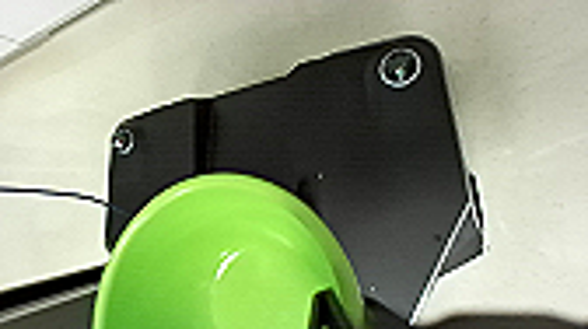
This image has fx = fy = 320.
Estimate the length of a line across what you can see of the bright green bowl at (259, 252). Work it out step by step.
Actual span ~ 11.2 cm
Edge pixels: (113, 252), (341, 252)
Span in pixels = 341 - 113 = 228 px
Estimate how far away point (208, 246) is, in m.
0.175
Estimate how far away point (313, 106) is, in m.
0.479
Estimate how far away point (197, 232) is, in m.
0.169
